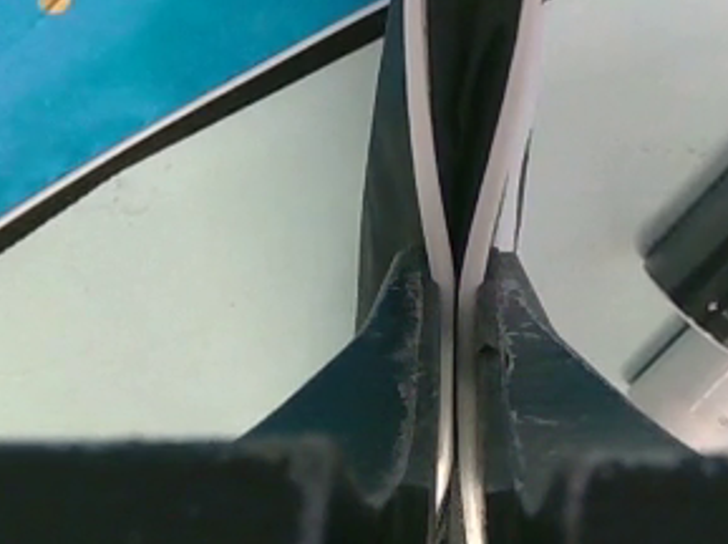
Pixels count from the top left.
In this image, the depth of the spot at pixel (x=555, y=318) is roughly 53 centimetres.
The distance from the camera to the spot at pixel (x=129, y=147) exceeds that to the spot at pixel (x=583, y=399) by 25 centimetres.
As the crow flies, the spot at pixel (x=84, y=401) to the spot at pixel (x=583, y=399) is 37 centimetres.
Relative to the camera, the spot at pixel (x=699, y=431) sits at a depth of 56 centimetres.
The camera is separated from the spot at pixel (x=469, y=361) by 11 centimetres.
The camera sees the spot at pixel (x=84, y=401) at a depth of 43 centimetres.
